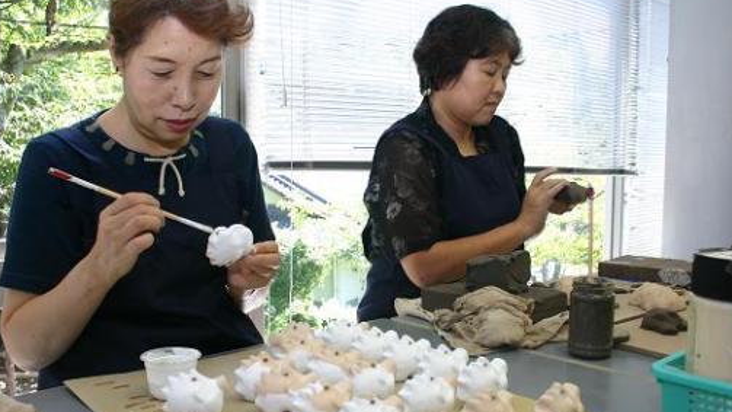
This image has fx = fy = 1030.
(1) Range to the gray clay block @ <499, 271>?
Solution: 1.59 meters
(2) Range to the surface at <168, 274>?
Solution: 1.48 meters
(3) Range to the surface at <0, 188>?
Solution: 1.96 meters
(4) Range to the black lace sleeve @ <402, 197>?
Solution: 1.87 meters
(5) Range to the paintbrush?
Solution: 1.37 meters
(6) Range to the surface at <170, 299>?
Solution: 1.49 meters
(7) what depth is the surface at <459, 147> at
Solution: 2.02 meters
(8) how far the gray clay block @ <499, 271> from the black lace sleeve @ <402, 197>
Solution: 0.34 meters
